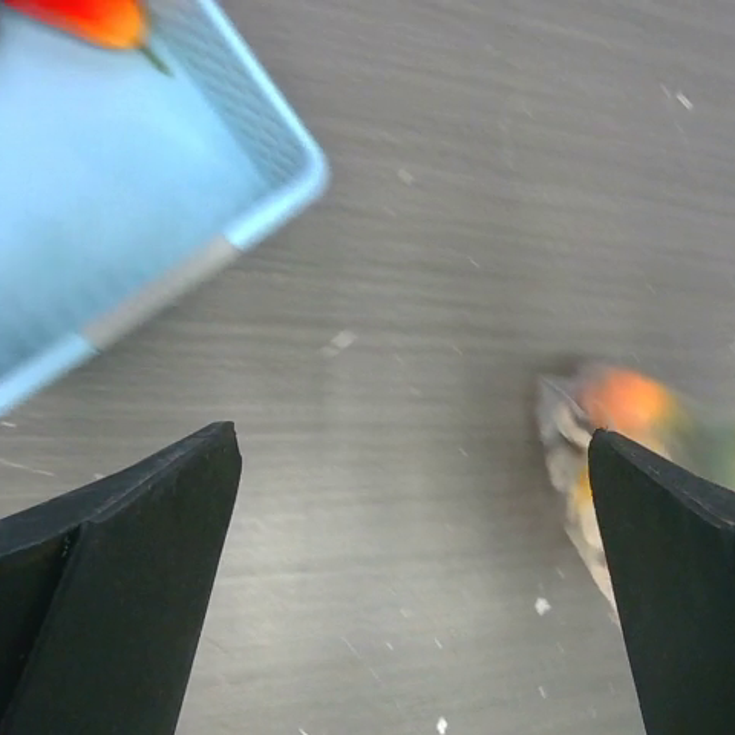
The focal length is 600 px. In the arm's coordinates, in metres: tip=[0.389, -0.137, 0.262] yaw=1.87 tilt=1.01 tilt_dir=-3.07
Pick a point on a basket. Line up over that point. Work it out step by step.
Basket: pixel (69, 198)
Going straight down, the gripper lands at: (281, 426)
Error right in the picture ~ -0.125 m
Error up in the picture ~ 0.128 m
Picture right, in the arm's axes = (cos(yaw), sin(yaw)) = (cos(1.87), sin(1.87)) = (-0.295, 0.956)
Picture up, in the arm's axes = (-sin(yaw), cos(yaw)) = (-0.956, -0.295)
Move = error right * picture right + error up * picture up = -0.125 * (-0.295, 0.956) + 0.128 * (-0.956, -0.295) = (-0.085, -0.157) m
Goal = tip + move = (0.389, -0.137) + (-0.085, -0.157) = (0.304, -0.294) m
Distance to move = sqrt((-0.085)**2 + (-0.157)**2) = 0.179 m
Lined up before the move (within 0.02 m)? 0.179 >= 0.02, so no
